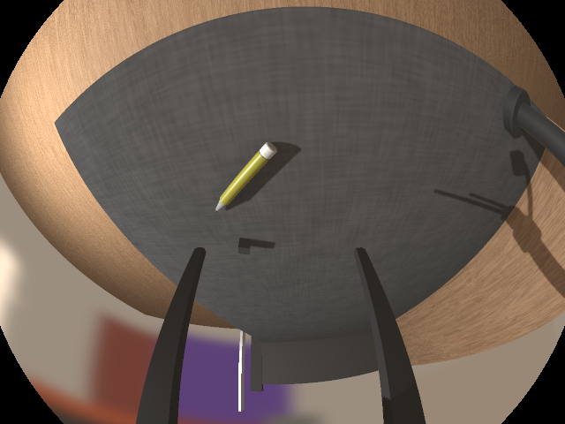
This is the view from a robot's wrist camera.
### Which would be closer to the fingertips, the spot at pixel <282, 173> or the block?
The spot at pixel <282, 173>.

### Can you tell how far the marker is from the camera?
Approximately 0.200 m.

### From the tips of the fingers, how far is it to the spot at pixel <193, 124>?
Approximately 0.157 m.

### How far left/right must the TCP travel to sit in line with the marker?
0.036 m to the left.

### How far must you still advance to be level with the spot at pixel <357, 144>?
Approximately 0.125 m.

